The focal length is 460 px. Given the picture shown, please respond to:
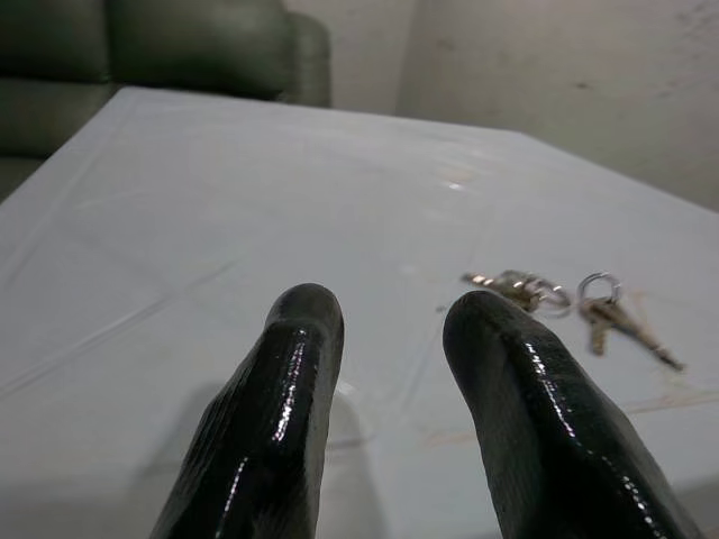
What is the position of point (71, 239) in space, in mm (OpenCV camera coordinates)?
(-160, -16, 246)

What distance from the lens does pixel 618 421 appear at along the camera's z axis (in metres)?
0.063

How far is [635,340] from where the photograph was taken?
255 millimetres

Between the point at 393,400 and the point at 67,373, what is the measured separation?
11.9 centimetres

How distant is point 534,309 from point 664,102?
0.872 metres

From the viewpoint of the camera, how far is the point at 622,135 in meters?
0.953

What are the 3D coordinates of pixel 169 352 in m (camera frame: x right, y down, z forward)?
(-0.078, 0.033, 0.180)

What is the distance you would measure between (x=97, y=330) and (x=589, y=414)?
0.185 m

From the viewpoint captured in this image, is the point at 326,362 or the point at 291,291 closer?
the point at 326,362

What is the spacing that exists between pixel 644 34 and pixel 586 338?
0.955m

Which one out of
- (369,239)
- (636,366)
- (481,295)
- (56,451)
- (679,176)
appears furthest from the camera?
(679,176)

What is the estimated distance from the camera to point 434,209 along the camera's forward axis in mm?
406

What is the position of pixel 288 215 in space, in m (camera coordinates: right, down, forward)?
(-0.055, -0.040, 0.332)

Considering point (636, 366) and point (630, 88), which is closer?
point (636, 366)

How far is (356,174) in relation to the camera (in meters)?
0.469

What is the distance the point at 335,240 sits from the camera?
30.4 cm

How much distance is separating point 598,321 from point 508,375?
0.222 meters

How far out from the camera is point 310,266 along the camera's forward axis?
0.265m

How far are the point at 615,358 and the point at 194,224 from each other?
0.847 feet

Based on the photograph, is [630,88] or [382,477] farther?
[630,88]

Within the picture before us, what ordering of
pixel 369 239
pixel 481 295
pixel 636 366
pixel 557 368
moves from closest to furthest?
pixel 557 368, pixel 481 295, pixel 636 366, pixel 369 239

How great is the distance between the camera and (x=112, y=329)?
0.610 feet

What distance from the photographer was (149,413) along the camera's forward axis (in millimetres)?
152
